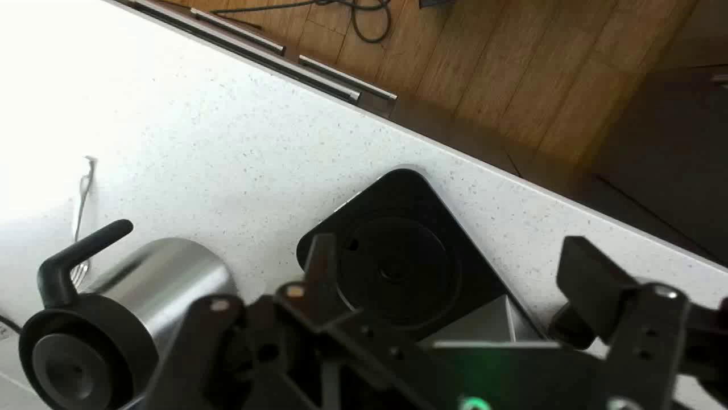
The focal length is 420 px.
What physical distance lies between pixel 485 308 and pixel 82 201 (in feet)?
1.721

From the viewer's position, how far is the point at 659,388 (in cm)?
7.4

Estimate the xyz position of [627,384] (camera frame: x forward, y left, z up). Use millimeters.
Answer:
(74, -46, -32)

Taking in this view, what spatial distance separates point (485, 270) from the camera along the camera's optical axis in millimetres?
432

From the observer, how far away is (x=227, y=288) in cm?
52.8

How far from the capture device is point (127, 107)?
0.499m

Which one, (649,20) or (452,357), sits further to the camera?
(649,20)

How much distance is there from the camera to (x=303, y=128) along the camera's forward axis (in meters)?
0.460

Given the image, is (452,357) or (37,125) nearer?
(452,357)

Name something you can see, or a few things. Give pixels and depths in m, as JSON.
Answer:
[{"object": "fork", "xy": [82, 200], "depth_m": 0.550}]

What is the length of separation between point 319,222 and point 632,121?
1002 millimetres

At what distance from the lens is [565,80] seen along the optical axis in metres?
1.192

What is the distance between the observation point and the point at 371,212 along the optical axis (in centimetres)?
44.4

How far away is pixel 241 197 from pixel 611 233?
40.7cm

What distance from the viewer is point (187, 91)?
0.476 meters

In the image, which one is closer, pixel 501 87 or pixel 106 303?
pixel 106 303

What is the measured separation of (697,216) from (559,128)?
0.579 meters

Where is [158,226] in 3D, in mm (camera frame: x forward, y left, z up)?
(541, 271, -26)
